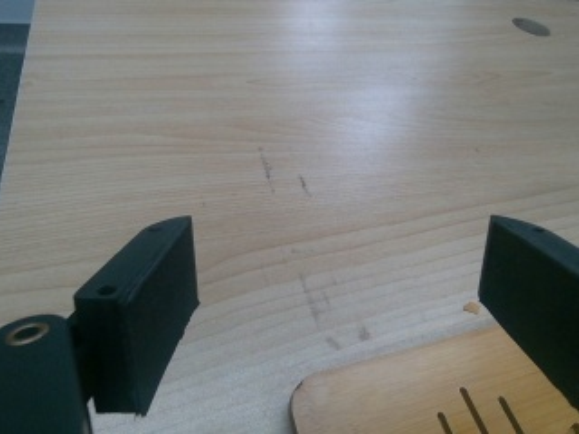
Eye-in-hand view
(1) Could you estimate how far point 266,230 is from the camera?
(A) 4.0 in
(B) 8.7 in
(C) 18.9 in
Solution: B
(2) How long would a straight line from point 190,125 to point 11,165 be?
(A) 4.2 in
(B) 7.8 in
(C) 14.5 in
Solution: A
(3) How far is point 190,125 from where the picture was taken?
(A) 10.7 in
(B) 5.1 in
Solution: A
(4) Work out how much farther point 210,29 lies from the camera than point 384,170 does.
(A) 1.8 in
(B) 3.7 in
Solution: B
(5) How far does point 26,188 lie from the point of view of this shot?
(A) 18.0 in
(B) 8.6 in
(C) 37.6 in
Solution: B
